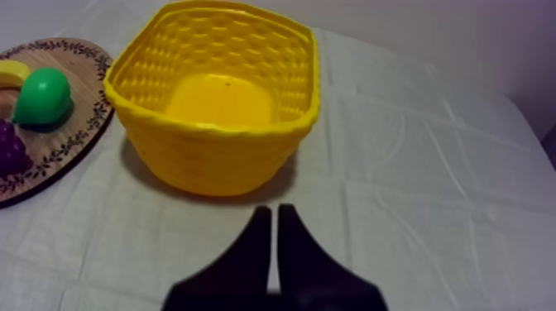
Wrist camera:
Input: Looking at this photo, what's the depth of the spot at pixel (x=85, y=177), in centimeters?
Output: The spot at pixel (x=85, y=177) sits about 27.4cm away.
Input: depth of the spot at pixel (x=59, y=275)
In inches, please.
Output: The spot at pixel (x=59, y=275) sits about 8.1in away.
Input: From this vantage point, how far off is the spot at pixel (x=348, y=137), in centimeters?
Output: About 40.5cm.
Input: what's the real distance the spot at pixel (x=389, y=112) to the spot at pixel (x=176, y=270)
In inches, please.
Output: 14.5in
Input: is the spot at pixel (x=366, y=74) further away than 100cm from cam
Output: no
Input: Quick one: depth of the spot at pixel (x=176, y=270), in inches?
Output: It's about 9.7in away.
